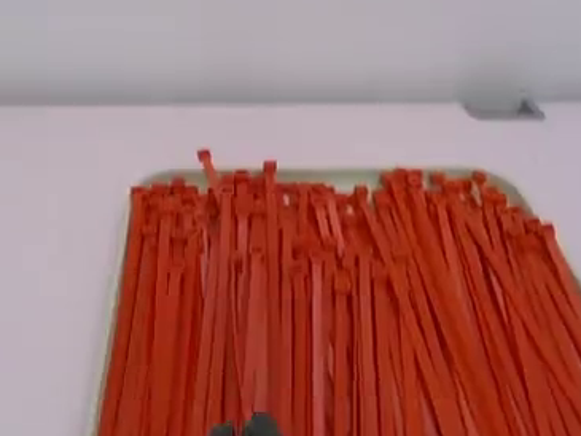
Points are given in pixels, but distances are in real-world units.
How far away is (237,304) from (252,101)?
11.07 inches

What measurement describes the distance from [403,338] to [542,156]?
0.821 feet

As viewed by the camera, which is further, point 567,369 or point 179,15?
point 179,15

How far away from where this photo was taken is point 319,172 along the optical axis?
44.6cm

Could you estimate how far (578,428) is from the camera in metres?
0.29

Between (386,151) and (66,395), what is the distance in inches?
12.06

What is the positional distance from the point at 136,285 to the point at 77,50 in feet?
0.90

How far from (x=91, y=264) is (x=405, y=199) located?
206 mm

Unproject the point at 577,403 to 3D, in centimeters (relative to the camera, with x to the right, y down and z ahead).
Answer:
(13.3, 8.6, 29.8)

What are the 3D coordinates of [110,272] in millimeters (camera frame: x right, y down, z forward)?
(-105, 32, 355)

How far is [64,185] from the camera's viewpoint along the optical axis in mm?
428

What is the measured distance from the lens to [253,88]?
56.1cm

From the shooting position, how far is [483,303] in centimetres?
34.6

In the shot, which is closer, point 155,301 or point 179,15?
point 155,301

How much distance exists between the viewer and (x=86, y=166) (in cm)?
45.0

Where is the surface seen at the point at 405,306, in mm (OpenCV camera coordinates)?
(61, 47, 338)

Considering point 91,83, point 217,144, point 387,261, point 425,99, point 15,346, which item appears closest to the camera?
point 15,346

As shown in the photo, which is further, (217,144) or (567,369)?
(217,144)

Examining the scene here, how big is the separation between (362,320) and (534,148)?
26.3 centimetres

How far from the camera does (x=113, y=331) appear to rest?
31.6 centimetres

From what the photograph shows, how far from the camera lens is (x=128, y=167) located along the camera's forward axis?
1.481ft

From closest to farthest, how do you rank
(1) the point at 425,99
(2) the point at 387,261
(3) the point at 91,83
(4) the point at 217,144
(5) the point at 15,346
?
(5) the point at 15,346
(2) the point at 387,261
(4) the point at 217,144
(3) the point at 91,83
(1) the point at 425,99

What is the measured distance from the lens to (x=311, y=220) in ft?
1.32
